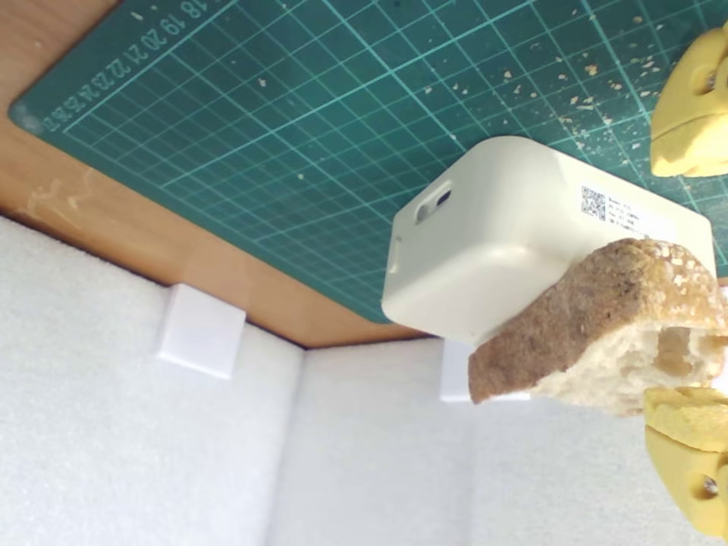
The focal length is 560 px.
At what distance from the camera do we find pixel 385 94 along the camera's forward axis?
0.242 m

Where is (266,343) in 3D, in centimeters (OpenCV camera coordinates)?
(-9.8, 7.2, 56.2)

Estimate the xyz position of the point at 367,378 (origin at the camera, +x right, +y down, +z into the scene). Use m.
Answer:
(0.003, 0.101, 0.533)

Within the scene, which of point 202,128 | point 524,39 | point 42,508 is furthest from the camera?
point 42,508

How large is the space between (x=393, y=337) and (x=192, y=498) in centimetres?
22.5

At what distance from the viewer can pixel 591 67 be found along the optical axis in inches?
8.42

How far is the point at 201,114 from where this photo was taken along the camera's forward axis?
273mm

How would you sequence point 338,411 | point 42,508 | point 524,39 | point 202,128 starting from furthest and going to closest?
point 338,411
point 42,508
point 202,128
point 524,39

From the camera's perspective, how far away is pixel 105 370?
0.435 metres

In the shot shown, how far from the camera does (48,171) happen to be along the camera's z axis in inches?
13.77

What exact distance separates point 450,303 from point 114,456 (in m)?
0.304

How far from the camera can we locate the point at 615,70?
0.213 metres

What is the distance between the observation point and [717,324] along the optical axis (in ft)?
0.654

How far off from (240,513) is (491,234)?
1.280ft

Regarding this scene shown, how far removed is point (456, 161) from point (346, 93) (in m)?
0.065

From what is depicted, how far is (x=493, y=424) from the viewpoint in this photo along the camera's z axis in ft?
1.436

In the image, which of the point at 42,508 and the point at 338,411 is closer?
the point at 42,508

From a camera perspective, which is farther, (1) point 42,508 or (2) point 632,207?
(1) point 42,508

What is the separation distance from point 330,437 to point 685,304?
392 millimetres

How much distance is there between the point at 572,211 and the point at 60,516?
15.43 inches

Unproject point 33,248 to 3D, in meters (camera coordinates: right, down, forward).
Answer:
(-0.243, -0.018, 0.411)

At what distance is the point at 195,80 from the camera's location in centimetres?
25.3

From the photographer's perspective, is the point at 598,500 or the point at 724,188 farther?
the point at 598,500
